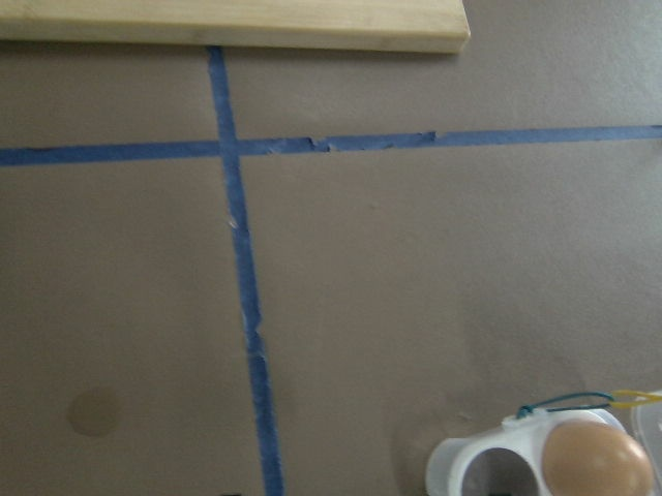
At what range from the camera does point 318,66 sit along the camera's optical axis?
0.304 metres

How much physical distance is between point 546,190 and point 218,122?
21.4 centimetres

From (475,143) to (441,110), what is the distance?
3.1 cm

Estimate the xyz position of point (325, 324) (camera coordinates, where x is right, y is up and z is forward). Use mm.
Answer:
(-3, -40, 261)

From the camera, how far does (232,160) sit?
10.81 inches

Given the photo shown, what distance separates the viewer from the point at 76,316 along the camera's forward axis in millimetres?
234

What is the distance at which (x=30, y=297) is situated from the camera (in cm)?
23.2

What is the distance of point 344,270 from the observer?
0.272 meters

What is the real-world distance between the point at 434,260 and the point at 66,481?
21.7cm

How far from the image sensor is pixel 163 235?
0.835 feet

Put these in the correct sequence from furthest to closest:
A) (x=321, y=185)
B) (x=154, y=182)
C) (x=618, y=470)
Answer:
(x=321, y=185) > (x=154, y=182) > (x=618, y=470)

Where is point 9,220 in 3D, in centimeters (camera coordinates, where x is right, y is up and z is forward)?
(-16.1, 1.5, 23.9)

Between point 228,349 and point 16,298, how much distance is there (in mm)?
104

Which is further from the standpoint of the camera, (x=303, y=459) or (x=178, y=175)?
(x=178, y=175)

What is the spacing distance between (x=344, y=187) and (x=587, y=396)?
0.188 m

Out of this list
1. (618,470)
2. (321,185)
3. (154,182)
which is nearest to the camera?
(618,470)

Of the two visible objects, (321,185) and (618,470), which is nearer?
(618,470)

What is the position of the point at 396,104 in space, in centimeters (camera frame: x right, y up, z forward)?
(4.2, 9.4, 31.0)

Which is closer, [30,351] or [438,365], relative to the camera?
[30,351]

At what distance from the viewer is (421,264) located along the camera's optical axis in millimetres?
283

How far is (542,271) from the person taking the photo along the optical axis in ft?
0.985

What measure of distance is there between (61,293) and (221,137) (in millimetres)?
118

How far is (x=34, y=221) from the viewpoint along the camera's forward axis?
242 millimetres
